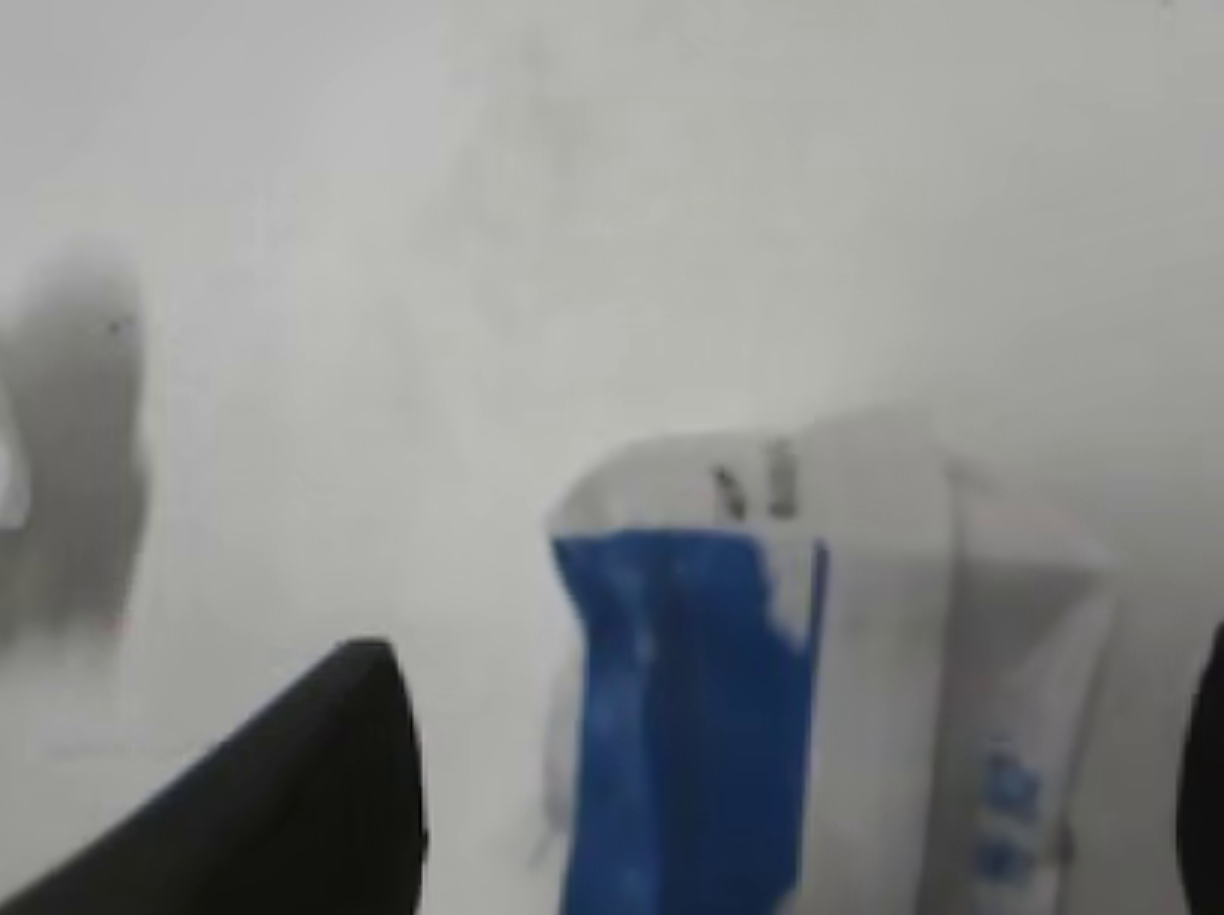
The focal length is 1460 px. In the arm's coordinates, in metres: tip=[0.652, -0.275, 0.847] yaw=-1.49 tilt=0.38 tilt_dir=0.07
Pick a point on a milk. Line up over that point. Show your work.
Milk: pixel (806, 805)
Going straight down, the gripper lands at: (812, 755)
Offset right in the image ~ -0.001 m
Offset up in the image ~ 0.008 m (as if seen from straight overhead; perspective puts the point's pixel below the landing spot)
Image right, in the arm's axes = (cos(yaw), sin(yaw)) = (cos(-1.49), sin(-1.49)) = (0.081, -0.997)
Image up, in the arm's axes = (-sin(yaw), cos(yaw)) = (0.997, 0.081)
Move = offset right * image right + offset up * image up = -0.001 * (0.081, -0.997) + 0.008 * (0.997, 0.081) = (0.008, 0.002) m
Goal = tip + move = (0.652, -0.275) + (0.008, 0.002) = (0.660, -0.273) m
Length of the move = sqrt(0.008**2 + 0.002**2) = 0.008 m
Lined up before the move (within 0.02 m)? 0.008 < 0.02, so yes
